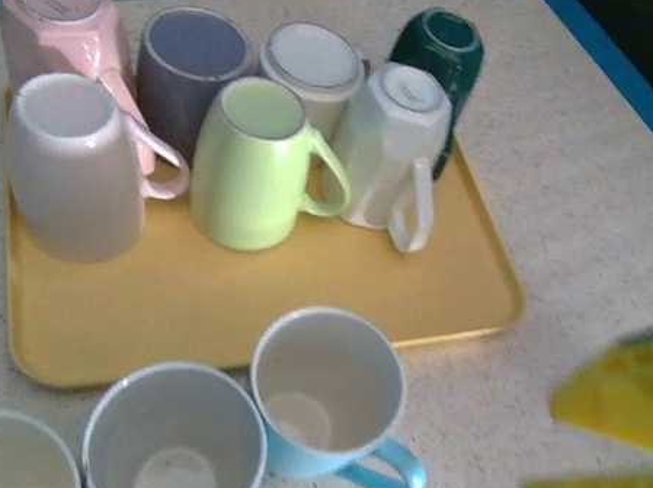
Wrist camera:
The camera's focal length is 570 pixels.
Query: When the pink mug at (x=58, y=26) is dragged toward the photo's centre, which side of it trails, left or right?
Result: Left
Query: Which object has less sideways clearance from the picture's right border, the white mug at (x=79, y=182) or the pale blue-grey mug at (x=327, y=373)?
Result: The pale blue-grey mug
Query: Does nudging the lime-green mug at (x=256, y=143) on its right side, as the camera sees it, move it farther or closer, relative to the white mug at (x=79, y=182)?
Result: Closer
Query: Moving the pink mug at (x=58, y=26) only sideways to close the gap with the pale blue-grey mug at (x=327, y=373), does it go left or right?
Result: Right
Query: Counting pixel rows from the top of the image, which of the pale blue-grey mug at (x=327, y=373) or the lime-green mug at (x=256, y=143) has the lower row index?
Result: The lime-green mug
